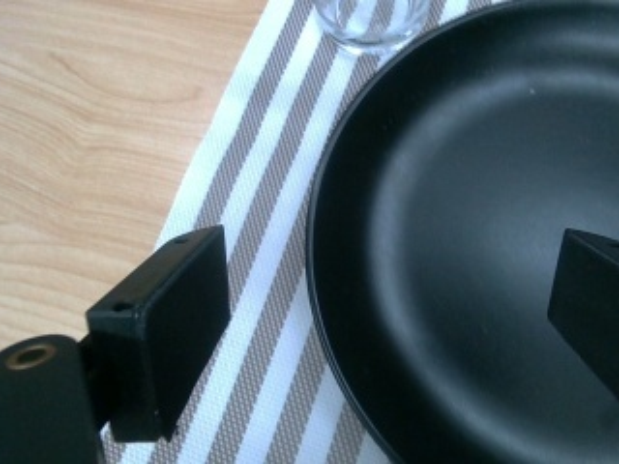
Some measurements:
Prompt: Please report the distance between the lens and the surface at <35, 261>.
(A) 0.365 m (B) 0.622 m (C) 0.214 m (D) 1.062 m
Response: C

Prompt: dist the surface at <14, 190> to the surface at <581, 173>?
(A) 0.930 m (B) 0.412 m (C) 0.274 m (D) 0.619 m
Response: C

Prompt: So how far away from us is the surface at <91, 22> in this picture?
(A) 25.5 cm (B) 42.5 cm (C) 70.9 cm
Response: A

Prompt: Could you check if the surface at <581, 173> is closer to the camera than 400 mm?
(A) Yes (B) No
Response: A

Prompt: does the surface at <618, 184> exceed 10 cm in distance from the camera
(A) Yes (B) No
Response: A

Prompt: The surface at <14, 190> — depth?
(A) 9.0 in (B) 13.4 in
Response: A

